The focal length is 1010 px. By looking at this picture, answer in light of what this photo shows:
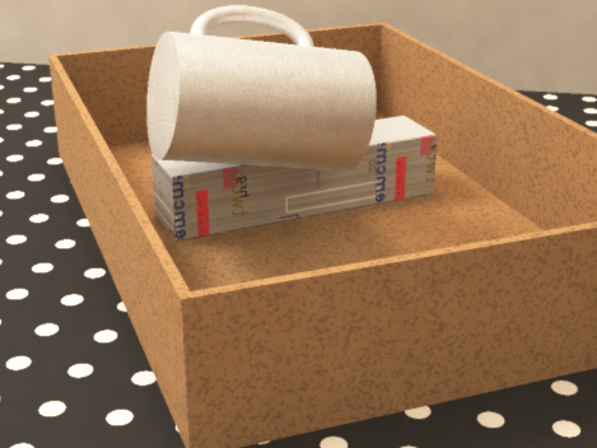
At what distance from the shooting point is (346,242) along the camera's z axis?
0.600 m

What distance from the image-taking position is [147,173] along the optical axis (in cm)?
70.1

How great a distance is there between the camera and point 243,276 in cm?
56.1

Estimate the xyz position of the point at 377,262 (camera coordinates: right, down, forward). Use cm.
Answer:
(3.2, 1.6, 41.6)

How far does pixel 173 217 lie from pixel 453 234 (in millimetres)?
167

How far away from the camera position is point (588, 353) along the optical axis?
47.6cm

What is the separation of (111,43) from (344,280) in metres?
0.596

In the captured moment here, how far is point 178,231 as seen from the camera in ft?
1.966

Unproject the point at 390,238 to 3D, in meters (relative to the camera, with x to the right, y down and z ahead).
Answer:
(0.054, 0.009, 0.605)

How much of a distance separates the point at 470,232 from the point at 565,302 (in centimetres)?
15.8

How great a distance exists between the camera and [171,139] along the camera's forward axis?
1.750ft

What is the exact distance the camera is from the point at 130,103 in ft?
2.437

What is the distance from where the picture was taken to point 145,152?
2.425 feet

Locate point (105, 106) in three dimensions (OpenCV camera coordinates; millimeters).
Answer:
(-141, -86, 737)

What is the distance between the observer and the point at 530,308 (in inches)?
17.81

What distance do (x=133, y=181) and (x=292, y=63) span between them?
18.4cm

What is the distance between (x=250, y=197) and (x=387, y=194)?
95 millimetres
